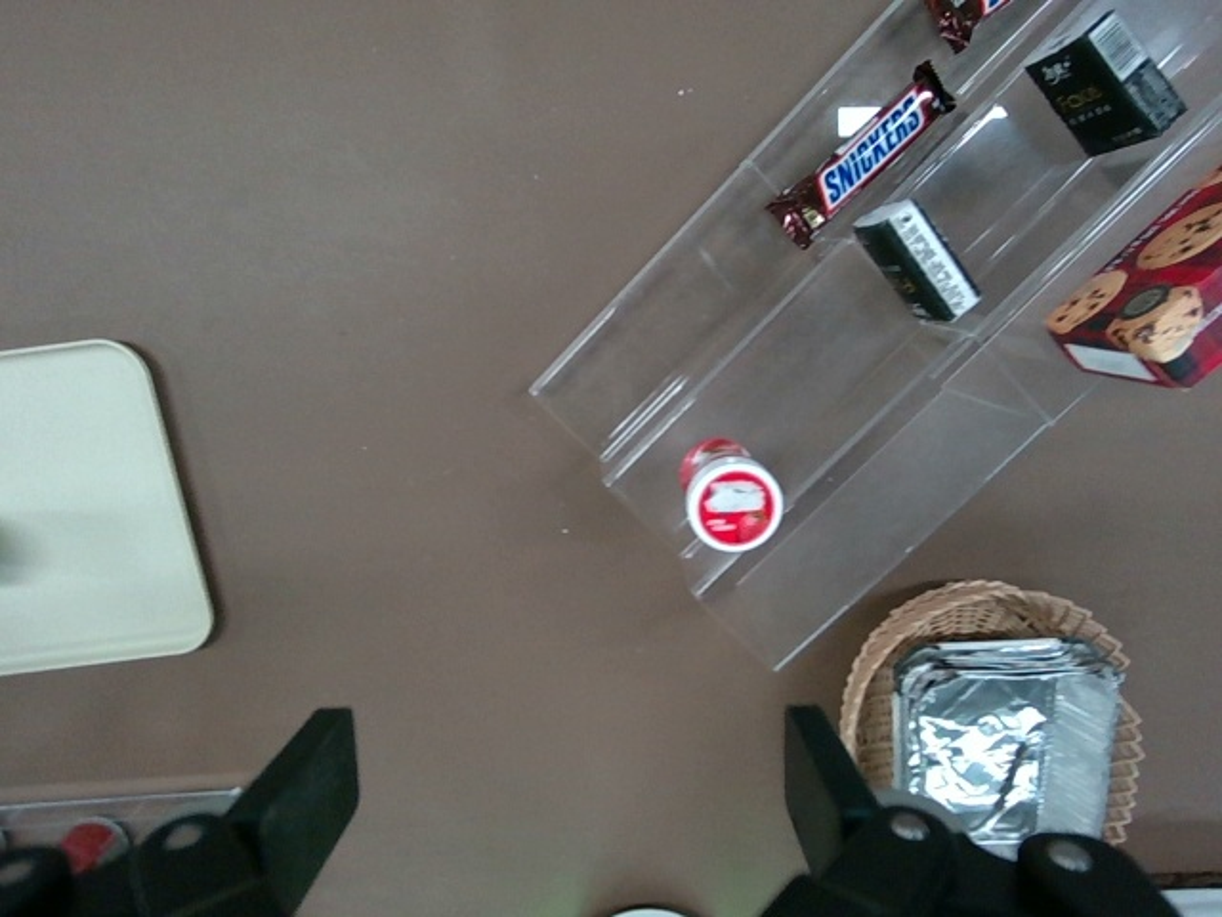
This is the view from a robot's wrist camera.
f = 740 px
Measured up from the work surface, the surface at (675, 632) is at 0 mm.
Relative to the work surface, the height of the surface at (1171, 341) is 233 mm.
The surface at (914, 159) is 18 mm above the work surface.
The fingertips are 442 mm off the work surface.
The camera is 582 mm above the work surface.
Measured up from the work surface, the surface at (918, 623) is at 42 mm.
